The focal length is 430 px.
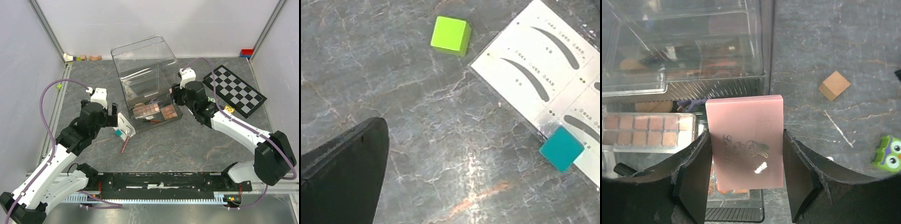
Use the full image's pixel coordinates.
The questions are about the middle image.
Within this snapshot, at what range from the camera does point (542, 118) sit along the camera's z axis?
33.5 centimetres

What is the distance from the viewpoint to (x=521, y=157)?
1.109 feet

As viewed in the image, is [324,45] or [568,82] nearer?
[568,82]

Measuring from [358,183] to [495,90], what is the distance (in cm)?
23.1

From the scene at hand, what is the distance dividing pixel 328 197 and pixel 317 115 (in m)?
0.282

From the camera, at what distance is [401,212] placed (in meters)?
0.356

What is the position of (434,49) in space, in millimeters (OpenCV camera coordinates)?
(-13, -53, 360)

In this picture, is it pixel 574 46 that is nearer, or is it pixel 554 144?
pixel 554 144

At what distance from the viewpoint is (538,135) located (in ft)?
1.103

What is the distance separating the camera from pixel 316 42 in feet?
1.257

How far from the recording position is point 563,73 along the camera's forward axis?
33.5 centimetres

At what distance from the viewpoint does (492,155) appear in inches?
13.51

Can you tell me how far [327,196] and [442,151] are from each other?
0.246 metres

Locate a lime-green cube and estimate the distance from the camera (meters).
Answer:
(451, 35), 0.334 meters

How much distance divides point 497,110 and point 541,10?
0.091 m

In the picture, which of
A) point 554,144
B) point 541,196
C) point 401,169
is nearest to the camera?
point 554,144

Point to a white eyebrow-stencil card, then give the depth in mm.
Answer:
(573, 88), 332 mm

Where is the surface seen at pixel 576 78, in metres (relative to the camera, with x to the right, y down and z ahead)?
(0.102, -0.026, 0.332)

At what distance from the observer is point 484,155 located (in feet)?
1.130
